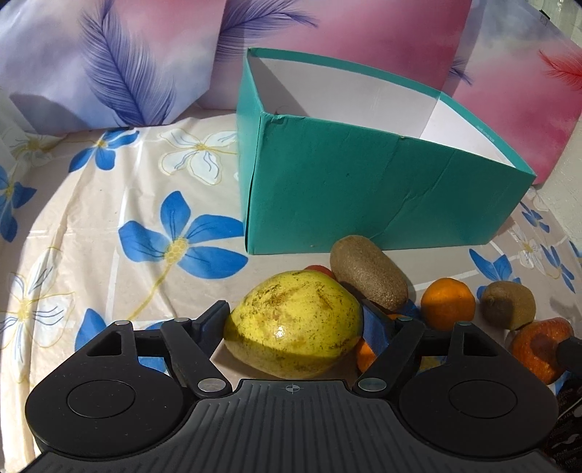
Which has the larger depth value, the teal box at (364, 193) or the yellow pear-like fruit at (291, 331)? The teal box
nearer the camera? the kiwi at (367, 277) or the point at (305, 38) The kiwi at (367, 277)
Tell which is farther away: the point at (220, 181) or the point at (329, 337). The point at (220, 181)
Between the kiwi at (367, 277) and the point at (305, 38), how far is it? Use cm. 31.9 cm
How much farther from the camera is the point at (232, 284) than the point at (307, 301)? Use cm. 6.8 cm
